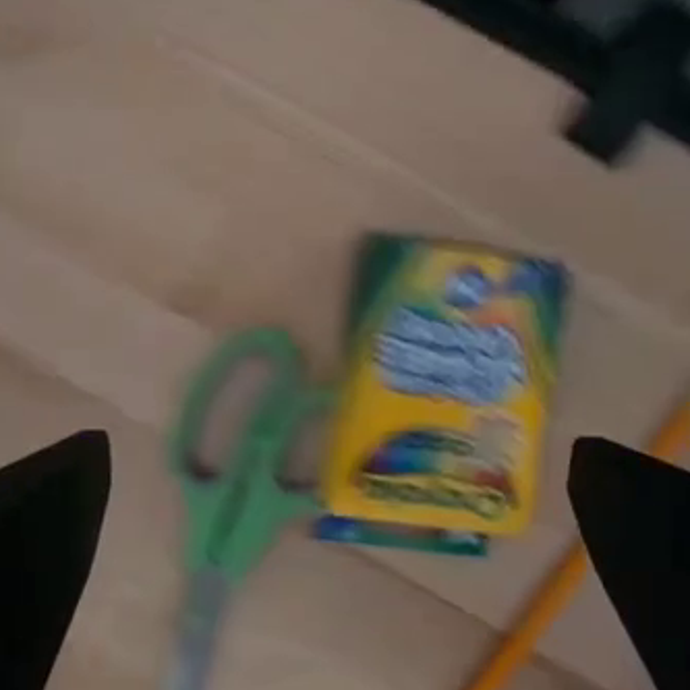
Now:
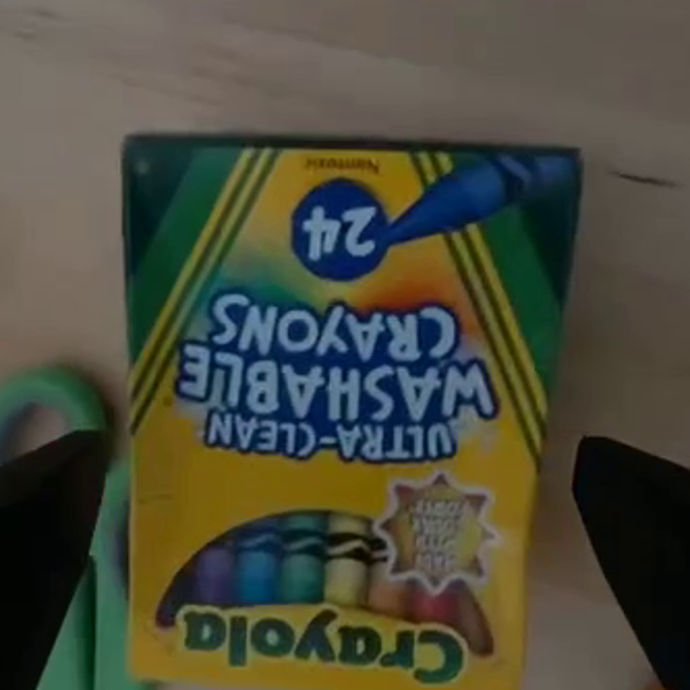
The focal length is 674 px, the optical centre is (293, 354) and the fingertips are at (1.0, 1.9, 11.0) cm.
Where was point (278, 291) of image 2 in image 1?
[432, 312]
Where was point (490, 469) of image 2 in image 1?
[522, 410]
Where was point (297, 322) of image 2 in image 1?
[439, 329]
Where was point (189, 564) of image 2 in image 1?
[364, 446]
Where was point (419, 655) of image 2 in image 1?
[483, 505]
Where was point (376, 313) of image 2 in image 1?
[478, 329]
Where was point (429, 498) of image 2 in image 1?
[492, 423]
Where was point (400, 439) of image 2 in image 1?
[482, 392]
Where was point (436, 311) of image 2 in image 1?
[505, 336]
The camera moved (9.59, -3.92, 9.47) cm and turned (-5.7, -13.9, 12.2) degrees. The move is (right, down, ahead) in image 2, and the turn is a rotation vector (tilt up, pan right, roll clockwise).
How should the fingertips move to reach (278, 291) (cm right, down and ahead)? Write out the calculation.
Match in image 1: (432, 312)
Lens distortion: small
Corrected for the turn = (432, 312) rotated by (5.7, 13.9, -12.2) degrees = (596, 188)
Disparity in x = 596 - 278 = 318 px
Pixels from centre = 596 - 293 = 303 px
Depth = (focal length × move right - pixels from centre × move ahead) / disparity = (674 × 9.59 - 303 × 9.47) / 318 = (6463.66 - 2869.41) / 318 = 3594.25 / 318 = 11.3 cm
Right of the camera = (x - centre x) × depth / focal length = (278 - 293) × 11.3 / 674 = -0.3 cm
Down from the camera = (y - centre y) × depth / focal length = (291 - 354) × 11.3 / 674 = -1.1 cm
From the fingertips = (right, down, depth) - fingertips = (-0.3, -1.1, 11.3) - (1.0, 1.9, 11.0) = (-1.3, -3.0, 0.3) cm
Between the fingers? no
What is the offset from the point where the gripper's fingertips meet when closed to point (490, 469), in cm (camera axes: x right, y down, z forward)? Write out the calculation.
Match in image 1: (522, 410)
Lens distortion: small
Corrected for the turn = (522, 410) rotated by (5.7, 13.9, -12.2) degrees = (724, 271)
Disparity in x = 724 - 490 = 234 px
Pixels from centre = 724 - 293 = 431 px
Depth = (focal length × move right - pixels from centre × move ahead) / disparity = (674 × 9.59 - 431 × 9.47) / 234 = (6463.66 - 4081.57) / 234 = 2382.09 / 234 = 10.2 cm
Right of the camera = (x - centre x) × depth / focal length = (490 - 293) × 10.2 / 674 = 3.0 cm
Down from the camera = (y - centre y) × depth / focal length = (469 - 354) × 10.2 / 674 = 1.7 cm
From the fingertips = (right, down, depth) - fingertips = (3.0, 1.7, 10.2) - (1.0, 1.9, 11.0) = (2.0, -0.2, -0.8) cm
Between the fingers? yes
